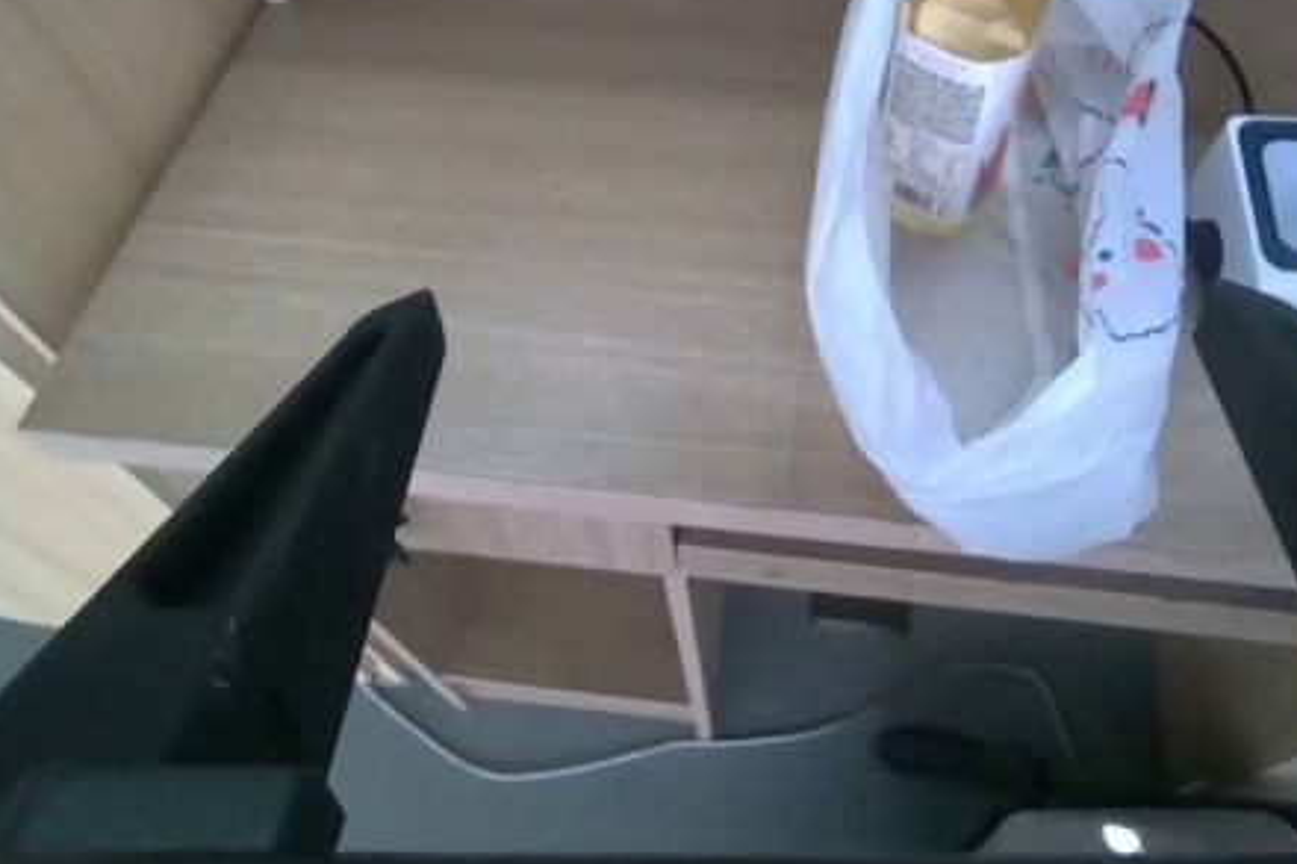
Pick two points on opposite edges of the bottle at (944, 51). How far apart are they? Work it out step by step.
Actual size ≈ 5.8 cm
Opposite edges: (897, 38), (1025, 75)
Size in the image = √((1025 − 897)² + (75 − 38)²) = 133 px
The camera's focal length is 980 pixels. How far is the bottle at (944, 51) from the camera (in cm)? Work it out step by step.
Distance = focal length × actual size ÷ size in the image = 980 × 5.8 ÷ 133 = 42.7 cm
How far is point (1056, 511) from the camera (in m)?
0.377
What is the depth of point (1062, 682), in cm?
104.1
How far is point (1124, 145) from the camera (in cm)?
41.9
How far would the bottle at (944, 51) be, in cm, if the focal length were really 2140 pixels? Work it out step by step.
Distance = focal length × actual size ÷ size in the image = 2140 × 5.8 ÷ 133 = 93.3 cm
